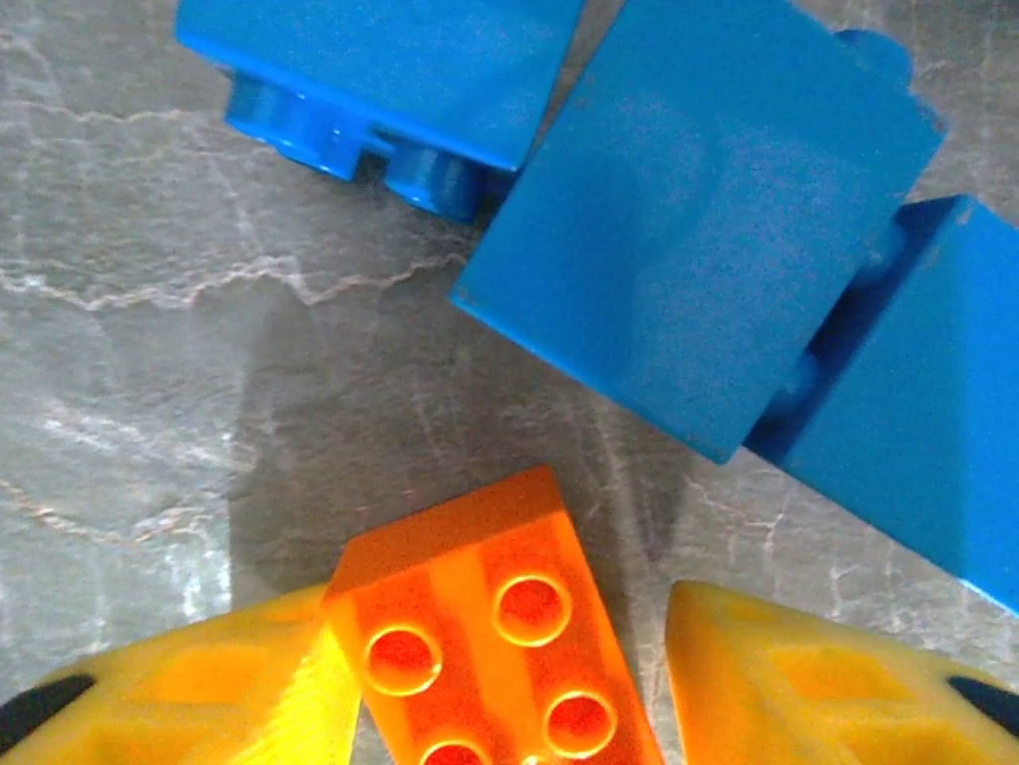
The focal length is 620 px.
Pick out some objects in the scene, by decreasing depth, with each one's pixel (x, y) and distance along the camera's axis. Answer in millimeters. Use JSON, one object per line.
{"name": "orange toy brick", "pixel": [475, 628], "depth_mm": 75}
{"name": "blue toy brick", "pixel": [909, 423], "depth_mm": 61}
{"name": "blue toy brick", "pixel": [712, 182], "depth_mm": 56}
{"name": "blue toy brick", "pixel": [459, 91], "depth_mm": 53}

